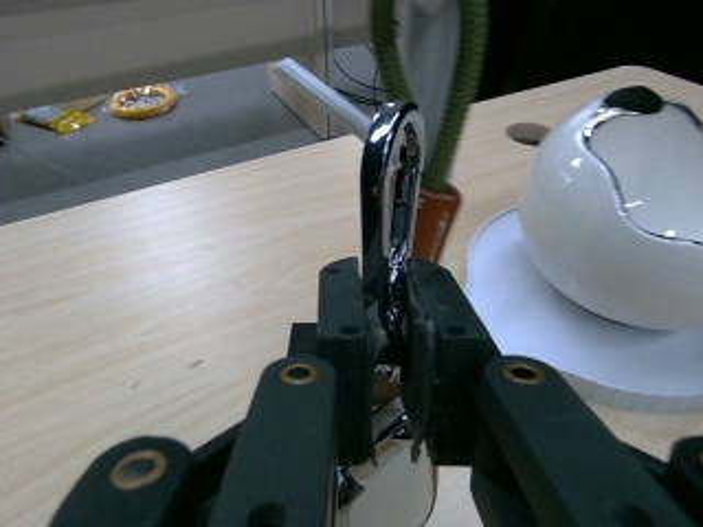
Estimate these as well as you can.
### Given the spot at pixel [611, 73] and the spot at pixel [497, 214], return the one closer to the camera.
spot at pixel [497, 214]

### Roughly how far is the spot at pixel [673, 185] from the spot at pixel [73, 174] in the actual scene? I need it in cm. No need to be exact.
178

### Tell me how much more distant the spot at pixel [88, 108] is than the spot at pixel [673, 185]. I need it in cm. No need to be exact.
173

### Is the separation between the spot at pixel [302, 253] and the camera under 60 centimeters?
yes

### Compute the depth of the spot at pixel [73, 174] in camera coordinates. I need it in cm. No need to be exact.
162

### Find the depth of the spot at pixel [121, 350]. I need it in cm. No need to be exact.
27

